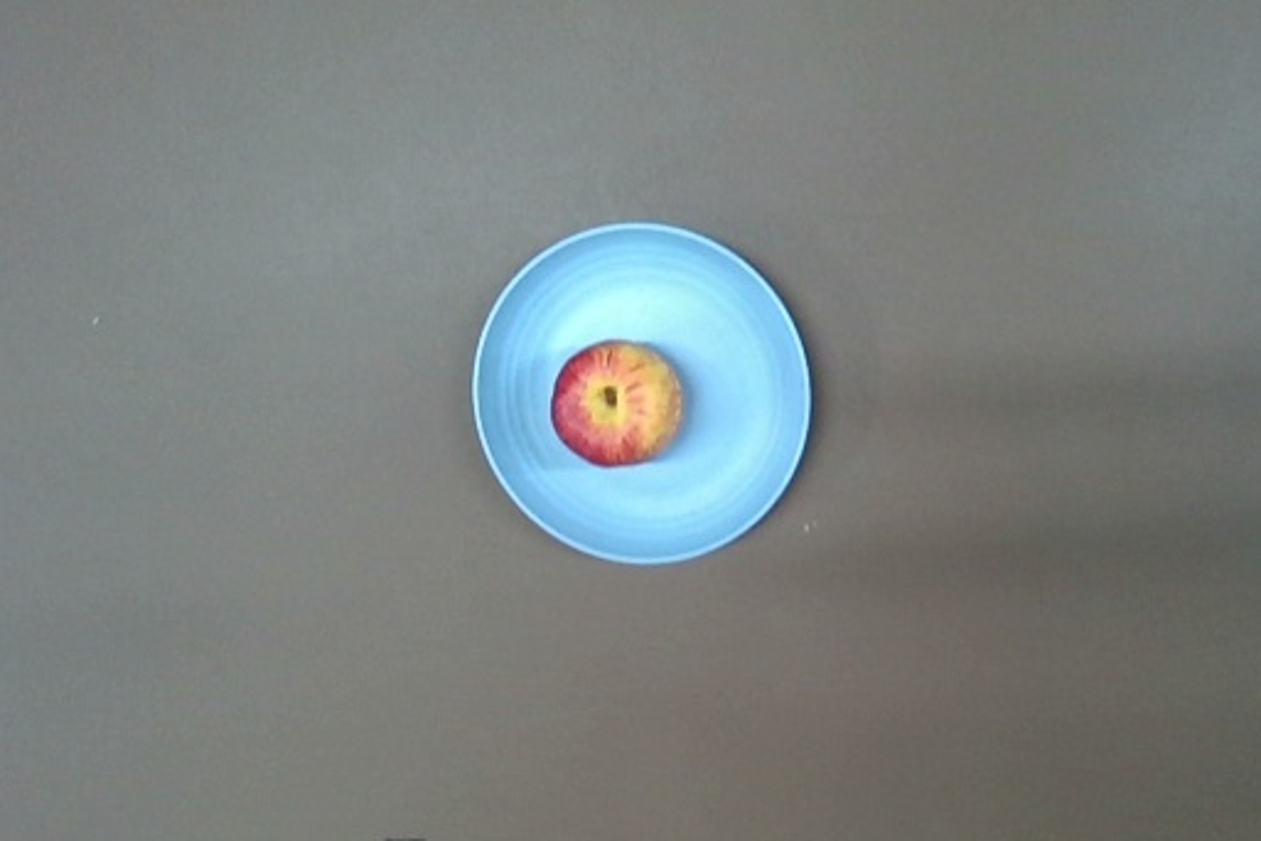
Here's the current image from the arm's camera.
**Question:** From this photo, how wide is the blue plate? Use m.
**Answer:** 0.200

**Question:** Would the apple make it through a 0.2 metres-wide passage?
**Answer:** yes

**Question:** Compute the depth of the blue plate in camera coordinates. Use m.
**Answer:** 0.560

